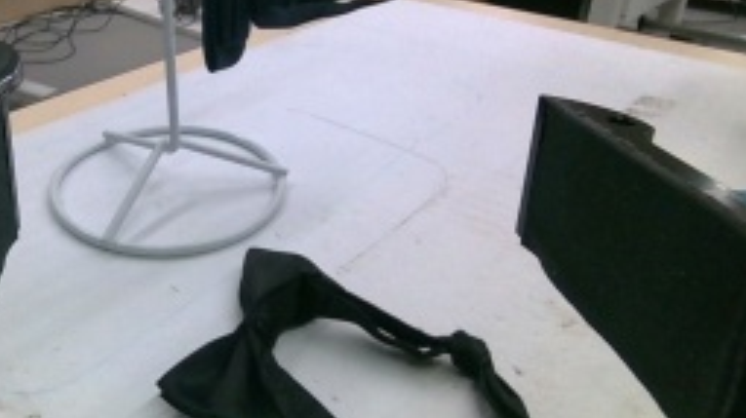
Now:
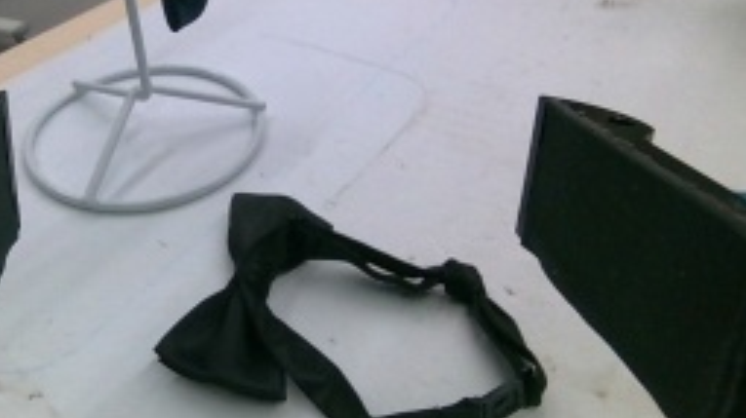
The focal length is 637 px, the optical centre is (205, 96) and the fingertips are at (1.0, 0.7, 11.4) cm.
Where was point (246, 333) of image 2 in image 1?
[249, 377]
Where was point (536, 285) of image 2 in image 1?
[545, 369]
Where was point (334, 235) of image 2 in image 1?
[345, 294]
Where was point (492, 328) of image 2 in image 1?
[498, 403]
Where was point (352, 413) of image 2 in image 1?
out of view
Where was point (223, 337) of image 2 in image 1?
[226, 379]
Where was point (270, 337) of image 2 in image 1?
[273, 385]
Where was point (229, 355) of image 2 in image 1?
[231, 396]
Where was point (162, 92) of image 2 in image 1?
[189, 147]
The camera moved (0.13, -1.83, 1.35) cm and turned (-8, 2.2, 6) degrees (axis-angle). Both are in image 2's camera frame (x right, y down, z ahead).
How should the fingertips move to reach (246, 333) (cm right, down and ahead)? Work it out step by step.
In image 1: (249, 377)
Lens distortion: small
With the camera's turn undone = (249, 377) rotated by (8, -2.2, -6) degrees = (246, 271)
Disparity in y = 271 - 333 = -62 px
Pixels from centre = 271 - 96 = 175 px
Depth = (focal length · move down - pixels from centre · move ahead) / disparity = (637 · (-1.83) - 175 · 1.35) / (-62) = (-1165.71 - 236.25) / (-62) = -1401.96 / (-62) = 22.6 cm
Right of the camera = (x - centre x) · depth / focal length = (246 - 205) · 22.6 / 637 = 1.5 cm
Down from the camera = (y - centre y) · depth / focal length = (333 - 96) · 22.6 / 637 = 8.4 cm
Offset = (right, down, depth) - fingertips = (1.5, 8.4, 22.6) - (1.0, 0.7, 11.4) = (0.5, 7.7, 11.2) cm
Between the fingers? no
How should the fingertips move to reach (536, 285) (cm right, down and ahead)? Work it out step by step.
In image 1: (545, 369)
Lens distortion: small
With the camera's turn undone = (545, 369) rotated by (8, -2.2, -6) degrees = (521, 232)
Disparity in y = 232 - 285 = -53 px
Pixels from centre = 232 - 96 = 136 px
Depth = (focal length · move down - pixels from centre · move ahead) / disparity = (637 · (-1.83) - 136 · 1.35) / (-53) = (-1165.71 - 183.6) / (-53) = -1349.31 / (-53) = 25.5 cm
Right of the camera ≈ 13.4 cm
Down from the camera ≈ 7.6 cm
Offset = (right, down, depth) - fingertips = (13.4, 7.6, 25.5) - (1.0, 0.7, 11.4) = (12.4, 6.9, 14.1) cm
Between the fingers? no
